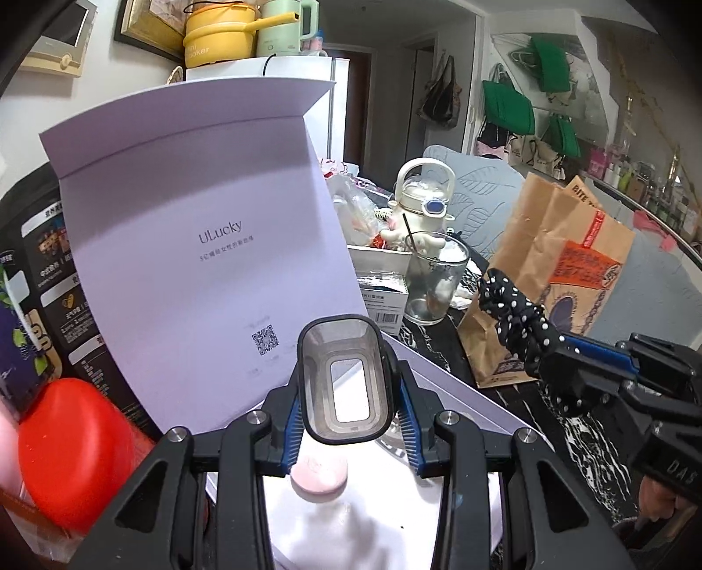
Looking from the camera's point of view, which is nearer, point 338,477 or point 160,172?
point 160,172

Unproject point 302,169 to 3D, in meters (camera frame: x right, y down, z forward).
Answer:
(-0.042, -0.113, 0.219)

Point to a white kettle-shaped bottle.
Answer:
(421, 206)

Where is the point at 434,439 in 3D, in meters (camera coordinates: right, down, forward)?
(0.026, 0.044, 0.072)

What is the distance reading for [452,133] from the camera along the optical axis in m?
1.682

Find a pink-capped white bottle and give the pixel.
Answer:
(320, 478)

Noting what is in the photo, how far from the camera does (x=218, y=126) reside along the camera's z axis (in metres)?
0.163

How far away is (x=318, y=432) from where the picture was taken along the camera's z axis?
8.7 cm

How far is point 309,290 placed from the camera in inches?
9.06

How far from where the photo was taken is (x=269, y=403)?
0.087 m

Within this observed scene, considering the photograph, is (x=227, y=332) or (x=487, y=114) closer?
(x=227, y=332)

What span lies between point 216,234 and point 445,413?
179 mm

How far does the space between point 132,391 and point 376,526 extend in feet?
0.715

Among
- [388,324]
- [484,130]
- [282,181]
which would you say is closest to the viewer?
[282,181]

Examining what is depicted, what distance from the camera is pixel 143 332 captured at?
0.139 metres

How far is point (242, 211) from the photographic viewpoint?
18.6 centimetres

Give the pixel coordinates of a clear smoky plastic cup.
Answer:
[345, 377]

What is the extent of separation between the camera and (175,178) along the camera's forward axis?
14.8 cm

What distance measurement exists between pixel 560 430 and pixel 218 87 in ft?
1.559

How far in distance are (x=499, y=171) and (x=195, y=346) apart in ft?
2.431
